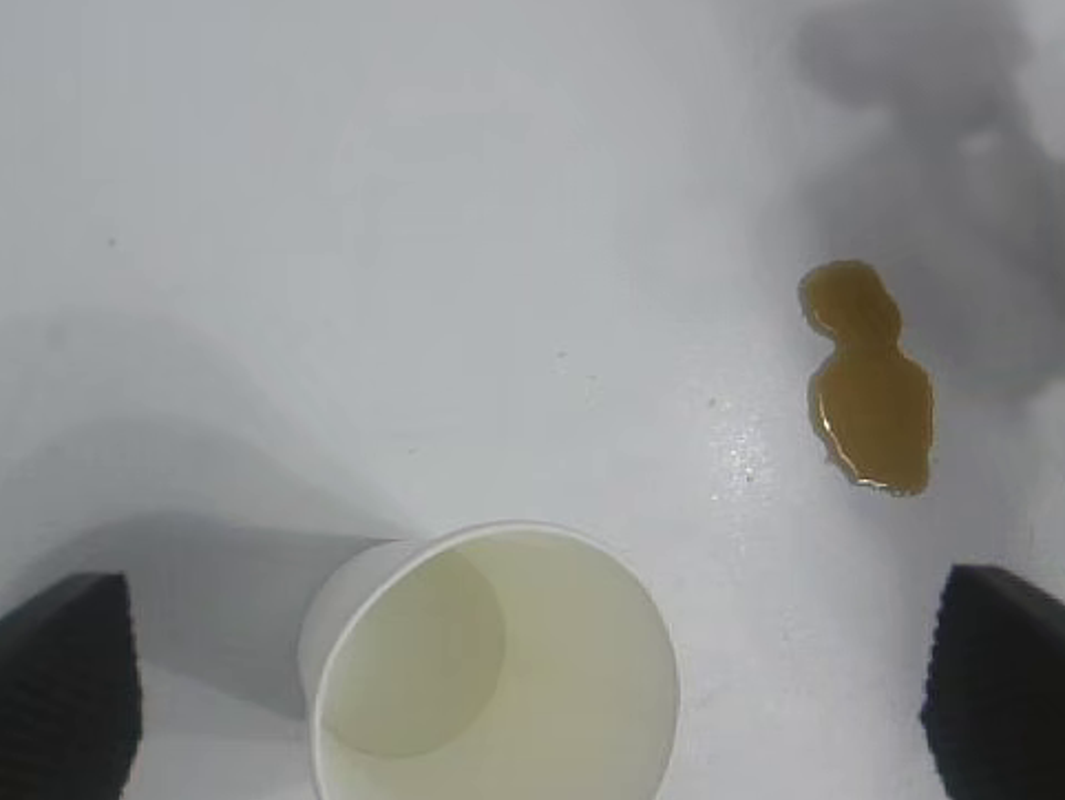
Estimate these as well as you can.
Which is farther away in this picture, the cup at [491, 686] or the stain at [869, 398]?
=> Looks like the stain.
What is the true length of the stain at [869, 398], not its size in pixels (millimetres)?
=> Roughly 63 millimetres.
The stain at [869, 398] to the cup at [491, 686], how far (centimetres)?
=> The distance is about 13.0 centimetres.
